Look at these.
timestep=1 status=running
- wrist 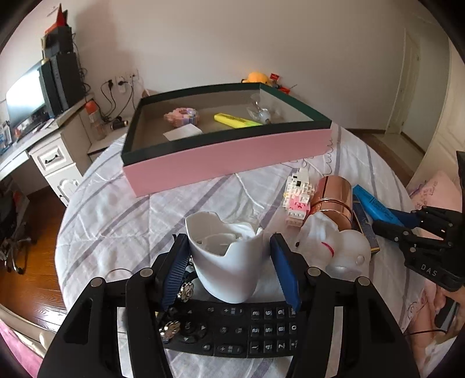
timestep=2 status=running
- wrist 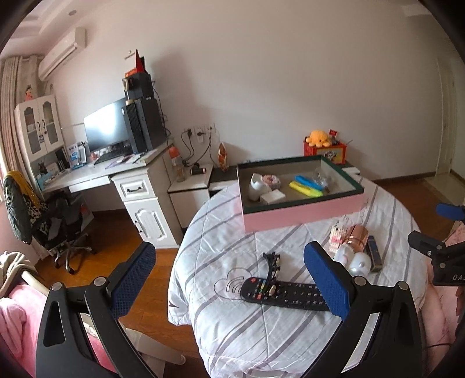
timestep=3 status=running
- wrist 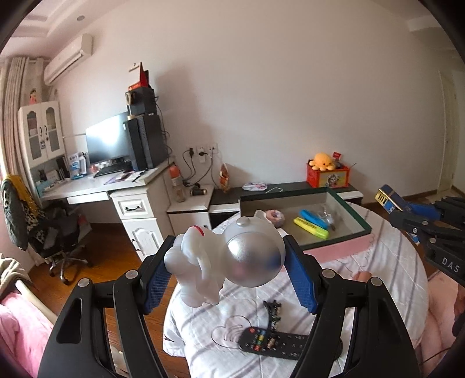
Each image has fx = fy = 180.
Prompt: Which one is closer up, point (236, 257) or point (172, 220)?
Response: Point (236, 257)

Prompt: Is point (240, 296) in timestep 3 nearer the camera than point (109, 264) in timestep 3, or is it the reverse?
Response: Point (240, 296) in timestep 3

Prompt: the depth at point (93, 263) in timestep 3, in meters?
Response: 1.239 meters

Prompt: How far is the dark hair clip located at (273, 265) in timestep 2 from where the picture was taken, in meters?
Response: 0.252 meters

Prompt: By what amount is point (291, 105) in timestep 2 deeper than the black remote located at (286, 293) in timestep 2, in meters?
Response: 1.039 meters

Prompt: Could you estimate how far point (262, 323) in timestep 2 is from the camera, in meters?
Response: 0.181 meters

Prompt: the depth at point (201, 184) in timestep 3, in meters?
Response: 1.473 meters

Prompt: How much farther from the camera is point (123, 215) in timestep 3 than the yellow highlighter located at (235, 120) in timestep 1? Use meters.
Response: 0.737 meters

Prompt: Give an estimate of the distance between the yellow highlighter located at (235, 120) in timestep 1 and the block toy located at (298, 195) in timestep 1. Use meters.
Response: 0.186 meters

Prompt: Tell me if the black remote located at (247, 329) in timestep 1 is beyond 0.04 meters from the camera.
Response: Yes

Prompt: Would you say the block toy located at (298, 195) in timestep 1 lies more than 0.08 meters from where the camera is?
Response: Yes

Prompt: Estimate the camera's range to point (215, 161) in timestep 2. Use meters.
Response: 1.481 meters

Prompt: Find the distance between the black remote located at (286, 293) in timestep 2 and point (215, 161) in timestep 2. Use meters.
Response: 1.346 meters

